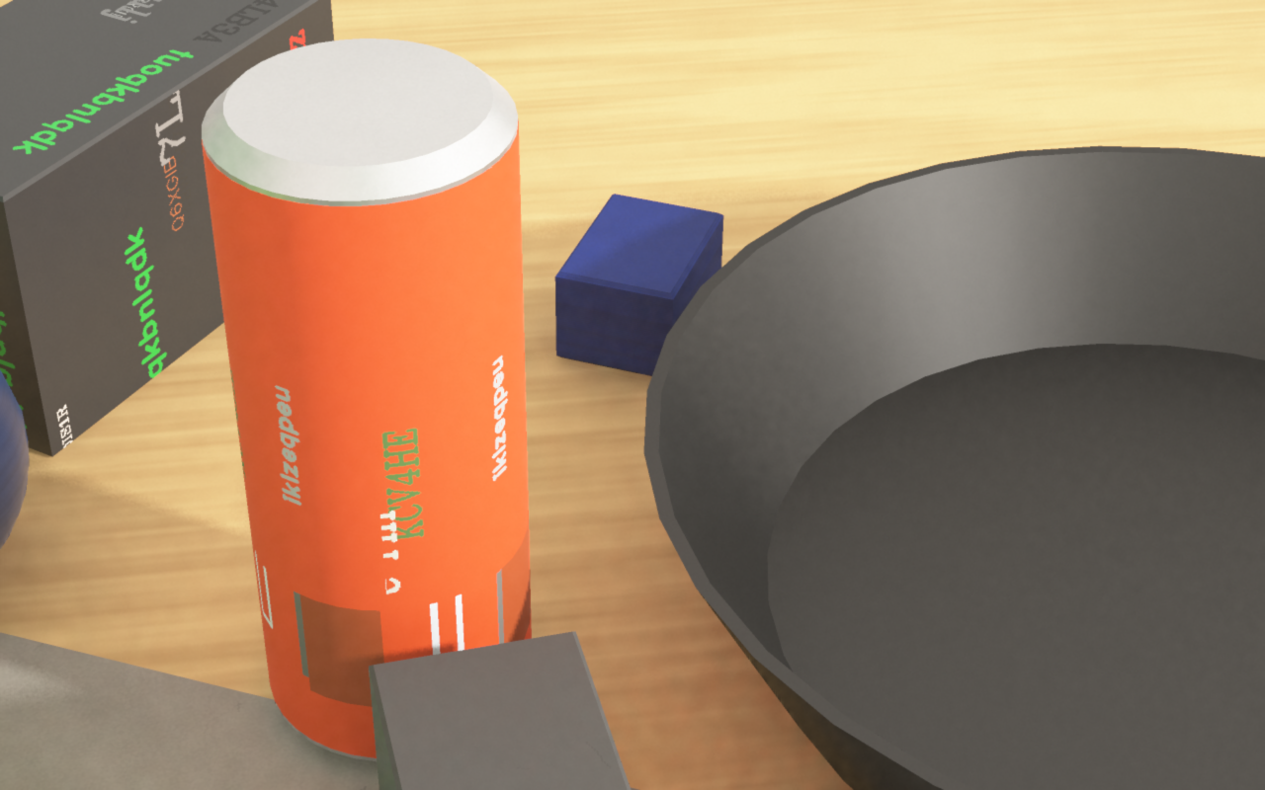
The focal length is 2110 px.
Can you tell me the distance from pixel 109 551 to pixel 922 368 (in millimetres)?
196

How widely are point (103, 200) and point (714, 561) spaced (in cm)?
16.9

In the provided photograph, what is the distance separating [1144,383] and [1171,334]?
20mm

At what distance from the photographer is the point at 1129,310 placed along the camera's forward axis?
52.6cm

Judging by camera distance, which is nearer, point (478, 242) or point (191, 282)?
point (478, 242)

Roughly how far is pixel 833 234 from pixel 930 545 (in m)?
0.082

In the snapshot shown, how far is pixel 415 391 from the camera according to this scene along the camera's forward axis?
0.359m

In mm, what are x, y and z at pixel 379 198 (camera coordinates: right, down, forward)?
(-40, -31, 335)

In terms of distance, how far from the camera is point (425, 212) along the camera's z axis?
34.0 centimetres

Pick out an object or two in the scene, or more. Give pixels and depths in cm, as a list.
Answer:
- can (374, 362): 35.4 cm

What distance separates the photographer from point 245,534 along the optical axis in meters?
0.471

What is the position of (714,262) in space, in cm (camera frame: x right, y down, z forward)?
(2.1, -3.4, 53.7)

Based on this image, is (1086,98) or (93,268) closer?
(93,268)

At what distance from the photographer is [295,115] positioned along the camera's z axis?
13.75 inches

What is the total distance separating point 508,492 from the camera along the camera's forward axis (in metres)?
0.388

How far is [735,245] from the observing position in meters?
0.571

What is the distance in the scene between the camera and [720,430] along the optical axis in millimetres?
459

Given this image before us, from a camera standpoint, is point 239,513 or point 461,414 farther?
point 239,513
